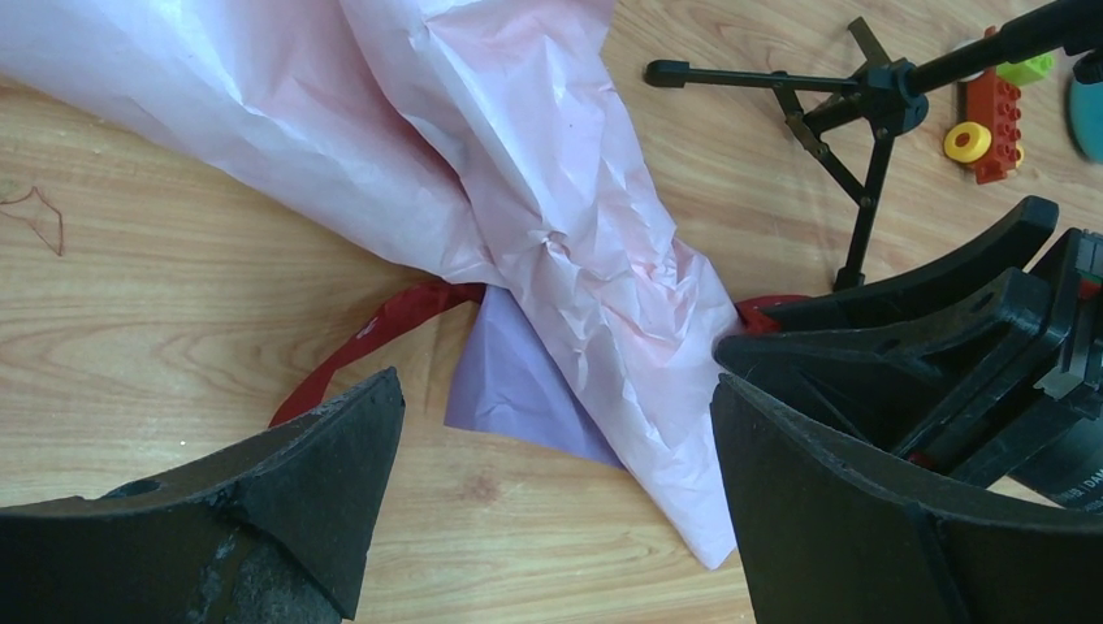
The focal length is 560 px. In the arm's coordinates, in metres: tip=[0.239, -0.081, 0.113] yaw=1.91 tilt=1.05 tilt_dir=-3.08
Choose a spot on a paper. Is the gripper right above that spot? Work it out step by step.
Paper: at (419, 117)
Spot straight below the gripper: (466, 378)
Offset right in the picture ≈ -0.033 m
Offset up in the picture ≈ 0.076 m
Picture right, in the arm's axes = (cos(yaw), sin(yaw)) = (cos(1.91), sin(1.91)) = (-0.333, 0.943)
Picture up, in the arm's axes = (-sin(yaw), cos(yaw)) = (-0.943, -0.333)
Move = offset right × picture right + offset up × picture up = -0.033 × (-0.333, 0.943) + 0.076 × (-0.943, -0.333) = (-0.061, -0.056) m
New position = tip + move = (0.239, -0.081) + (-0.061, -0.056) = (0.178, -0.137) m
Distance to move = √((-0.061)² + (-0.056)²) = 0.083 m
Lined up (within 0.02 m)? 0.083 ≥ 0.02, so no
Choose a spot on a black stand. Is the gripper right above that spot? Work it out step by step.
Black stand: at (878, 96)
Spot straight below the gripper: (466, 378)
Offset right in the picture ≈ 0.200 m
Offset up in the picture ≈ 0.145 m
Picture right, in the arm's axes = (cos(yaw), sin(yaw)) = (cos(1.91), sin(1.91)) = (-0.333, 0.943)
Picture up, in the arm's axes = (-sin(yaw), cos(yaw)) = (-0.943, -0.333)
Move = offset right × picture right + offset up × picture up = 0.200 × (-0.333, 0.943) + 0.145 × (-0.943, -0.333) = (-0.203, 0.140) m
New position = tip + move = (0.239, -0.081) + (-0.203, 0.140) = (0.036, 0.059) m
Distance to move = √((-0.203)² + 0.140²) = 0.247 m
Lined up (within 0.02 m)? 0.247 ≥ 0.02, so no
